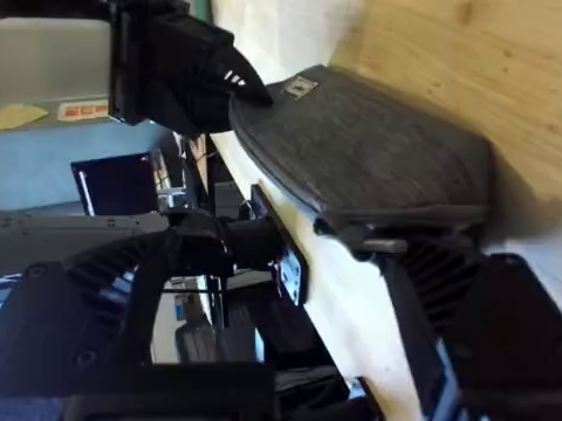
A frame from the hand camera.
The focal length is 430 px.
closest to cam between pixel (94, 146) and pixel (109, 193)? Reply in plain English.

That would be pixel (109, 193).

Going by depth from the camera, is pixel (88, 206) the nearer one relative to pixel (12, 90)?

no

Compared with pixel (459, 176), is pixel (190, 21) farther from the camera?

yes

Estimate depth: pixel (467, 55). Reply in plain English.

That's 0.228 meters.

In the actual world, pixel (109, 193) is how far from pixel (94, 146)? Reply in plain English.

Roughly 0.897 meters.

